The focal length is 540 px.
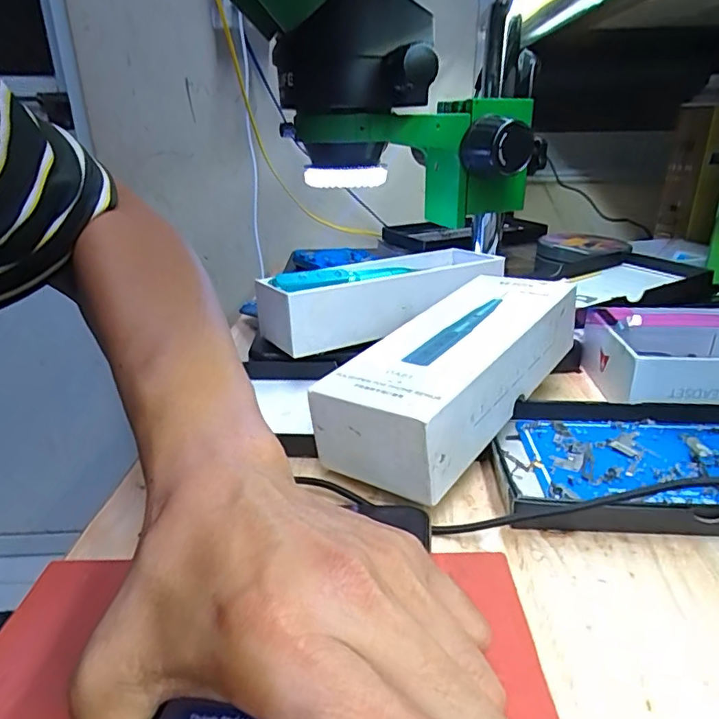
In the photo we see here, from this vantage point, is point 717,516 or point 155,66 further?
point 155,66

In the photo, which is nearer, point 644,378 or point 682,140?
point 644,378

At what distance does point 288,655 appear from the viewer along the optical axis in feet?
0.392

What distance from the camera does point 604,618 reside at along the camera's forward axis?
21.0cm

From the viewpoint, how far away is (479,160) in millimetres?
473

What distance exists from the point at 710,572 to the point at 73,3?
0.976 metres

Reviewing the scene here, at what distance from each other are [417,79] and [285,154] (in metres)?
0.461

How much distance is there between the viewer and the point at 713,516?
0.806ft

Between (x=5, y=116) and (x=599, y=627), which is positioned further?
(x=5, y=116)

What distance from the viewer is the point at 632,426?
12.95 inches

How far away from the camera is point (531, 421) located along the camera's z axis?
335 mm

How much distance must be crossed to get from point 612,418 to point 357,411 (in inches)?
6.87

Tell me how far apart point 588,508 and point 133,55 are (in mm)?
869

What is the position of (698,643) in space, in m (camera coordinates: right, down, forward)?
(0.125, 0.104, 0.200)

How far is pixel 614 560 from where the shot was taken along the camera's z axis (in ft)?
0.779

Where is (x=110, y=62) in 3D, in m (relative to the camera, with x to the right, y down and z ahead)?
(-0.367, -0.437, 0.798)

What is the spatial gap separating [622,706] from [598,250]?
47.0cm

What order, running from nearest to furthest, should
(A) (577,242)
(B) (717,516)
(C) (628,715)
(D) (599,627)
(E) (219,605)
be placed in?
(E) (219,605)
(C) (628,715)
(D) (599,627)
(B) (717,516)
(A) (577,242)

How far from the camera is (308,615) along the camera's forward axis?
0.127 meters

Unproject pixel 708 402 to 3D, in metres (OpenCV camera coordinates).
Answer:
(0.216, 0.026, 0.335)

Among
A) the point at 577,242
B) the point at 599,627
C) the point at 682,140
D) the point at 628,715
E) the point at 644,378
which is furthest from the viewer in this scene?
the point at 682,140

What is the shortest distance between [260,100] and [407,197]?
0.898ft

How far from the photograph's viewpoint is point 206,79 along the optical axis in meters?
0.791
